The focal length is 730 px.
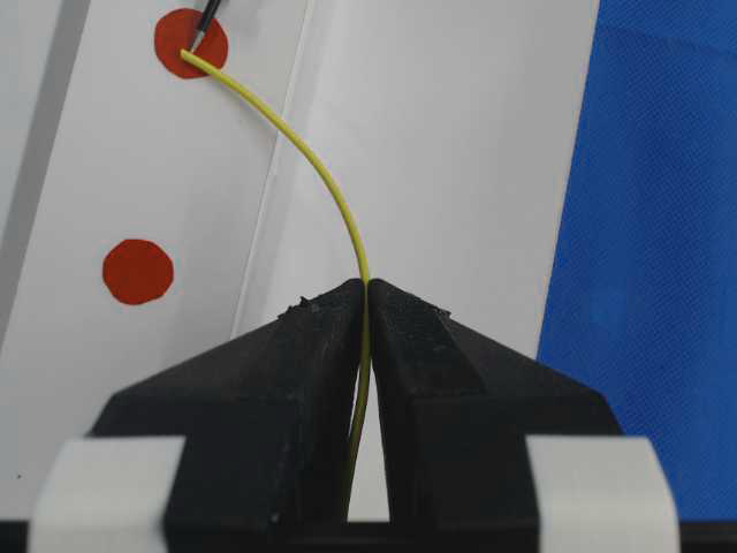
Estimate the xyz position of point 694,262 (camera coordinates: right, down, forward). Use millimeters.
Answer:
(103, -3, 222)

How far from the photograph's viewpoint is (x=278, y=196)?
20.3 cm

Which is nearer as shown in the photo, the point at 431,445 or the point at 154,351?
the point at 431,445

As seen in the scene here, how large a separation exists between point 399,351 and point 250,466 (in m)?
0.041

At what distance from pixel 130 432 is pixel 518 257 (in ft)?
0.519

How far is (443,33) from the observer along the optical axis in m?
0.213

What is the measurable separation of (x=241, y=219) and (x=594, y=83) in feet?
0.386

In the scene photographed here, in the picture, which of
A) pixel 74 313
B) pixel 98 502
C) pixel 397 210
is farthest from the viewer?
pixel 397 210

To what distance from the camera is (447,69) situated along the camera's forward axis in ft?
0.696

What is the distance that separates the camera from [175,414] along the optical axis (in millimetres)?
74

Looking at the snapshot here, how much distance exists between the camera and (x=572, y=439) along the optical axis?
7.0 centimetres

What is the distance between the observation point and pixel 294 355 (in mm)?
96

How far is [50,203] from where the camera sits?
0.591ft

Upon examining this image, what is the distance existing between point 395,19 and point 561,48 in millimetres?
50

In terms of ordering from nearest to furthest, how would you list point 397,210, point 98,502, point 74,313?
point 98,502 → point 74,313 → point 397,210

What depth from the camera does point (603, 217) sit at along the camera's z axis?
8.69 inches

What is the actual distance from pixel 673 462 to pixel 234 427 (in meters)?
0.186

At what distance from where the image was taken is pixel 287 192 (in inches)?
8.04

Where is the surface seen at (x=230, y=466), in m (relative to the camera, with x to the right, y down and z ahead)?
(-0.011, 0.018, 0.066)

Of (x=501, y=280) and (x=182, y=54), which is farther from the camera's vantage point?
(x=501, y=280)

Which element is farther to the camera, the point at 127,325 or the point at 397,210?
the point at 397,210

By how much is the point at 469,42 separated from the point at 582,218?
6.2cm

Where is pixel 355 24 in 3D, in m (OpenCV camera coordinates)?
(0.000, -0.071, 0.210)
